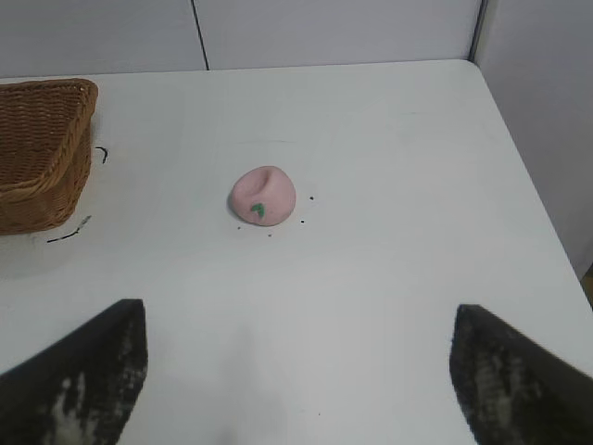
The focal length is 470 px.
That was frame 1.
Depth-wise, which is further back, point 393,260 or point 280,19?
point 280,19

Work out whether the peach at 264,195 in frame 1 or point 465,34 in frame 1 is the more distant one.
point 465,34 in frame 1

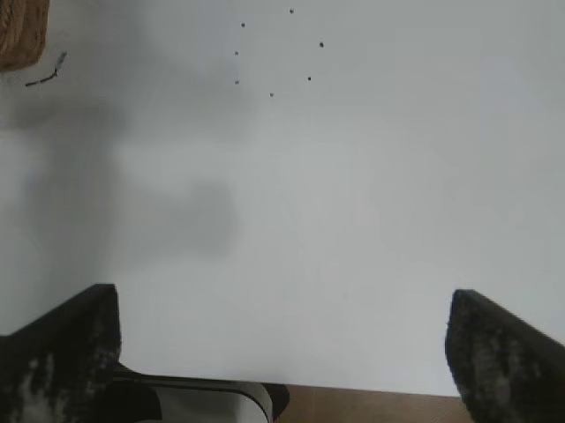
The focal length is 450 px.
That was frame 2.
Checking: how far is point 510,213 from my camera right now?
387 mm

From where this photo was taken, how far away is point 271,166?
401 mm

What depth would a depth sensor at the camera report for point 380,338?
374 mm

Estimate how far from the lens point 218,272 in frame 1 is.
450 mm

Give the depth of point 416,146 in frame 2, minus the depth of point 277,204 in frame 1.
-70 mm

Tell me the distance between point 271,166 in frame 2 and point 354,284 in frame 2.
124 mm

